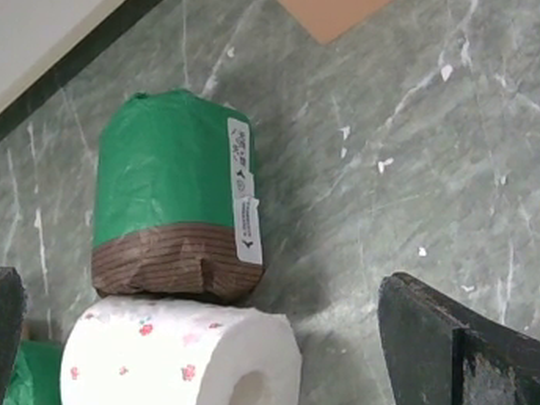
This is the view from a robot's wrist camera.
The white sticker at 245,206 reaches the pink-dotted white roll at 178,386 after moving, by the camera's directions, 3.9 cm left, 9.8 cm down and 7.4 cm back.
Vertical direction of the green-wrapped roll at 175,214 from the pink-dotted white roll at 178,386 in the frame: up
To be horizontally centred in the photo, the green-wrapped roll at 175,214 would need to move right.
